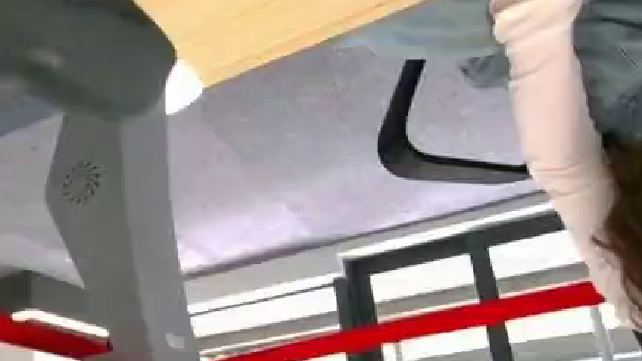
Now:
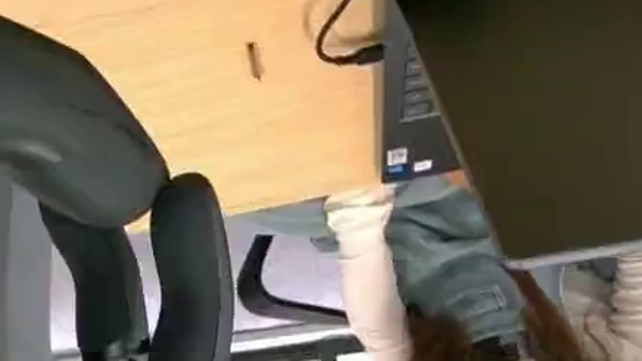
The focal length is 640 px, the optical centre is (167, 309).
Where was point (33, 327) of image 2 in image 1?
[154, 221]
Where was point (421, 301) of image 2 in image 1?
[623, 125]
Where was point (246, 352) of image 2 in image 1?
[387, 253]
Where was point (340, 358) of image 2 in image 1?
[493, 250]
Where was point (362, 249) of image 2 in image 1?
[542, 59]
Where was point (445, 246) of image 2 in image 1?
out of view
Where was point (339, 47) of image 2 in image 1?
out of view
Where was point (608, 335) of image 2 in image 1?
out of view
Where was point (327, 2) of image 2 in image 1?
out of view
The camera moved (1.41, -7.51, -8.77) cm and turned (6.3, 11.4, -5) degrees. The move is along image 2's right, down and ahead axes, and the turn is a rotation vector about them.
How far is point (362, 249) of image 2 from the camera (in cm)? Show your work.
Same point in image 1: (542, 59)
Lens distortion: small
Without the rotation = (542, 59) rotated by (-6.3, -11.4, 5) degrees = (393, 179)
Parallax in y = 179 - 249 = -70 px
Pixels from centre = 179 - 309 = -130 px
Depth = (focal length · move down - pixels from centre · move ahead) / parallax = (640 · (-7.51) - (-130) · (-8.77)) / (-70) = (-4806.4 - 1140.1) / (-70) = -5946.5 / (-70) = 85.0 cm
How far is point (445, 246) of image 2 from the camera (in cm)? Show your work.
Same point in image 1: out of view, so can't triangulate
Depth by eye ≈ 89.6 cm
